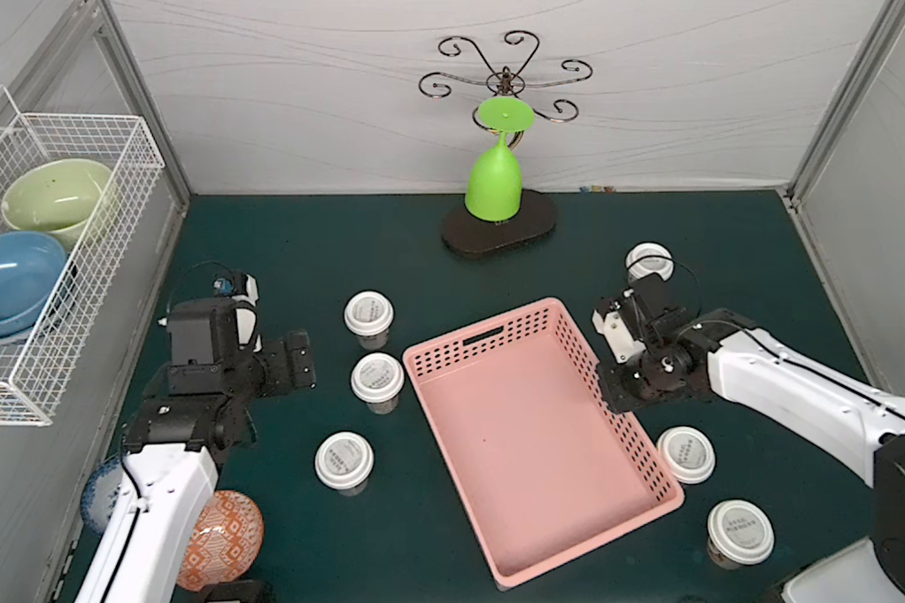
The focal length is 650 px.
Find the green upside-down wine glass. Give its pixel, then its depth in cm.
(493, 180), 92.4 cm
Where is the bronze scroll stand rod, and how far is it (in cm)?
(513, 88), 94.1 cm
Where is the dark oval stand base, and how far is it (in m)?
(464, 234), 1.170 m
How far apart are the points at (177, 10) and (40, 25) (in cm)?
18.9
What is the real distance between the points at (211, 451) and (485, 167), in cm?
52.5
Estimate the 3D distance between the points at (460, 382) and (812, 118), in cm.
78.6
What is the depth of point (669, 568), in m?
0.81
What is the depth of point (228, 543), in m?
0.82
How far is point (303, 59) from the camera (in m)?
1.05
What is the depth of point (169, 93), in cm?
108.9
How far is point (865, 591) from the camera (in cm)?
54.8
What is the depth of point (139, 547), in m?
0.46
